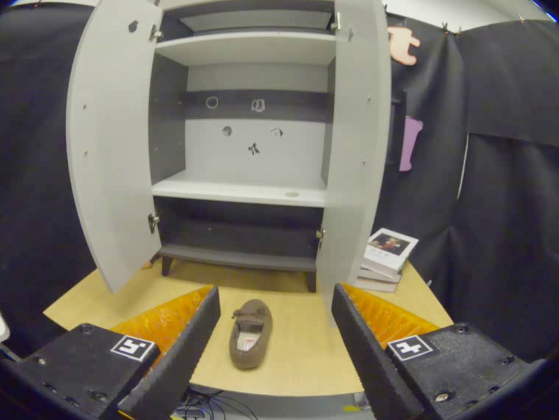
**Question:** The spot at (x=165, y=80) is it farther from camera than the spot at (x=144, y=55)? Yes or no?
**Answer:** Yes

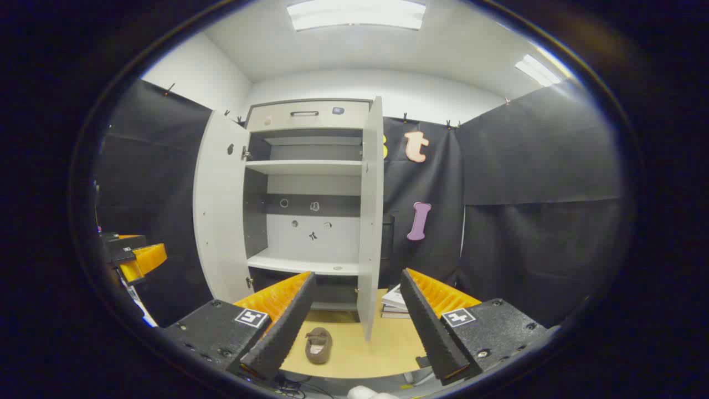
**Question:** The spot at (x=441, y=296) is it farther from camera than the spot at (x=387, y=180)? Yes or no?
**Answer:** No

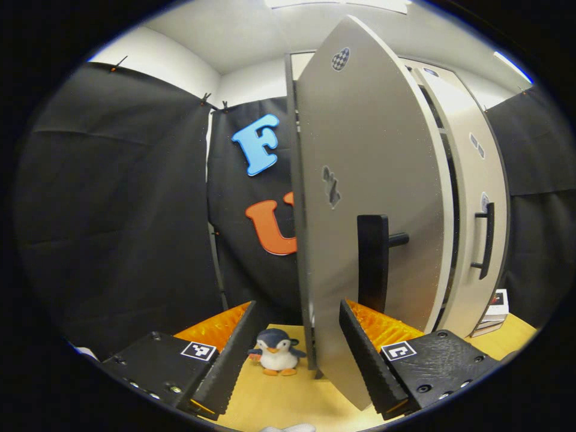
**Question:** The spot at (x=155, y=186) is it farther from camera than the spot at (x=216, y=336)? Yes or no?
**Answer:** Yes

